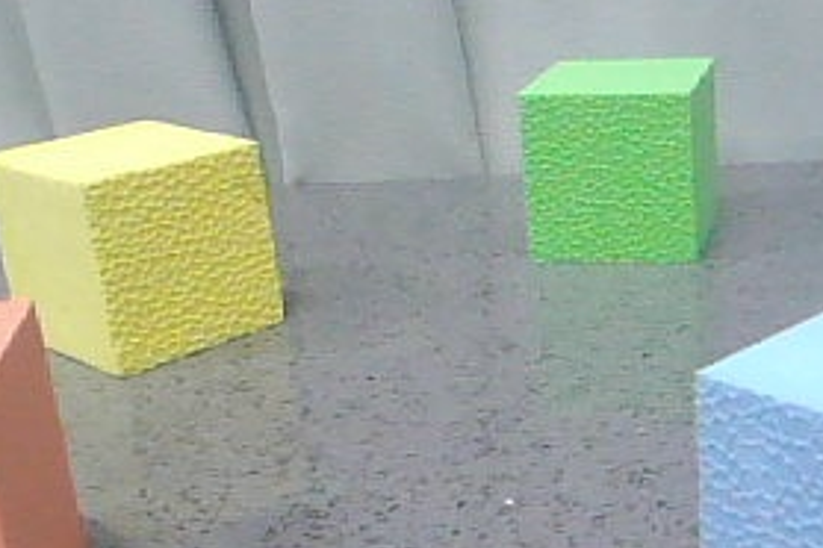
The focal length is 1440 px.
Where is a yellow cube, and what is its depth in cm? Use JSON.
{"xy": [134, 228], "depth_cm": 42.7}
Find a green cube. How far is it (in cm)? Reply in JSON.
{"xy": [617, 128], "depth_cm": 49.1}
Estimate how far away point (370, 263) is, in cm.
52.7
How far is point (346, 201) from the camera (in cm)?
61.1
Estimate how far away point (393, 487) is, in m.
0.356
